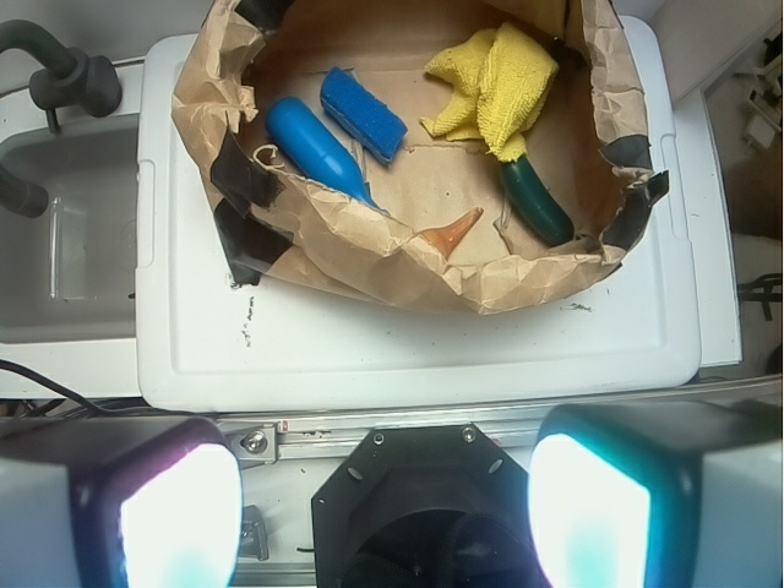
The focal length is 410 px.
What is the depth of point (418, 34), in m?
0.305
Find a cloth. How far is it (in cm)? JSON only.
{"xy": [496, 83], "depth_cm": 25.8}
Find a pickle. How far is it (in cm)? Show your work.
Position in the image: (537, 203)
Edge pixels: (517, 215), (549, 192)
Apparent size = √((549 - 517)² + (215 - 192)²) = 39 px
Real size ≈ 2.6 cm
Depth = focal length · real size / apparent size = 410 · 2.6 / 39 = 27.3 cm
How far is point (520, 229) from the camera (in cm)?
29.6
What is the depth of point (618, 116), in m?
0.196
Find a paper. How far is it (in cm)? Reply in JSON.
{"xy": [368, 233], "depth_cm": 18.5}
